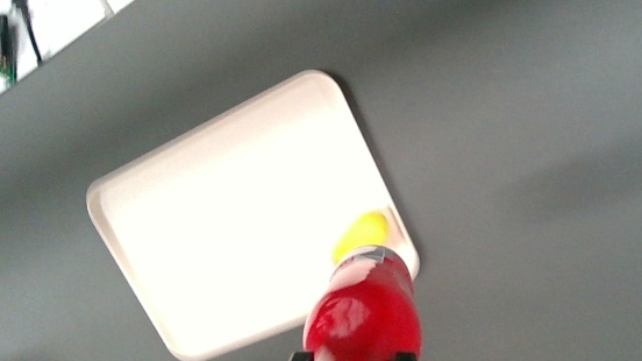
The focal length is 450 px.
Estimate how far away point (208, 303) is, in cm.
57.4
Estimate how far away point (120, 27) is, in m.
0.499
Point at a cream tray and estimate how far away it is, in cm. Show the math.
Position in the image: (220, 234)
Edges: (202, 124), (297, 326)
Size in the image = √((297 − 202)² + (326 − 124)²) = 223 px
Real size ≈ 26.6 cm
Distance from the camera = focal length × real size / size in the image = 450 × 26.6 / 223 = 53.7 cm
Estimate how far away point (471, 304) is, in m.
0.524
